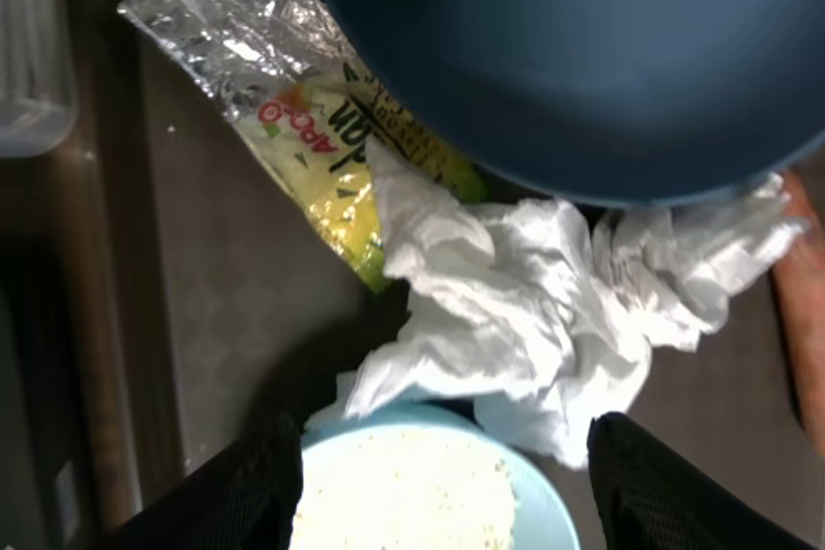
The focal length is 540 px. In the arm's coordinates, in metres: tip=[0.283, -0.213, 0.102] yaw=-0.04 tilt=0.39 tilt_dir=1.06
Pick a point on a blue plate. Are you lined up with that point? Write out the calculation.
Blue plate: pixel (630, 84)
Where the gripper would land: (394, 336)
Gap right in the picture ≈ 0.092 m
Gap up in the picture ≈ 0.085 m
Picture right, in the arm's axes = (cos(yaw), sin(yaw)) = (cos(-0.04), sin(-0.04)) = (0.999, -0.040)
Picture up, in the arm's axes = (-sin(yaw), cos(yaw)) = (0.040, 0.999)
Move = gap right × picture right + gap up × picture up = 0.092 × (0.999, -0.040) + 0.085 × (0.040, 0.999) = (0.095, 0.081) m
New position = tip + move = (0.283, -0.213) + (0.095, 0.081) = (0.378, -0.132) m
Length of the move = √(0.095² + 0.081²) = 0.125 m
Lined up (within 0.02 m)? 0.125 ≥ 0.02, so no
